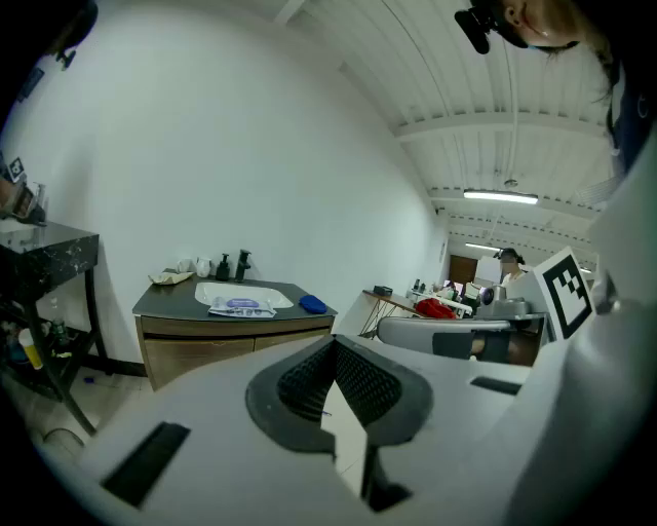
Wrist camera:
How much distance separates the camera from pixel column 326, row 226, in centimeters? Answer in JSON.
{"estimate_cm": 119.9}
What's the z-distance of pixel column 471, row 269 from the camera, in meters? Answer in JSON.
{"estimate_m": 3.884}
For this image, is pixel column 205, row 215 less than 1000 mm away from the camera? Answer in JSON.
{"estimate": true}
